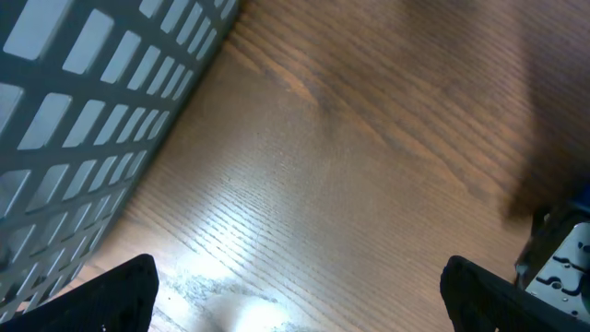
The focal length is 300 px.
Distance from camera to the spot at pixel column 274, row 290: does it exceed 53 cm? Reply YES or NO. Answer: NO
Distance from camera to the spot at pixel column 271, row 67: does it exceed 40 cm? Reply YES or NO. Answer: NO
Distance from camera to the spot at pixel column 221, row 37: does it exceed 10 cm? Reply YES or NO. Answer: YES
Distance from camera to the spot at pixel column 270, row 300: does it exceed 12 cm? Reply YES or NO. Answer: YES
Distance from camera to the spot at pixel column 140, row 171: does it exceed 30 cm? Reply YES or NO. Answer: NO
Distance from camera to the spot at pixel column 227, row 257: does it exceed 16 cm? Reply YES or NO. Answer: YES
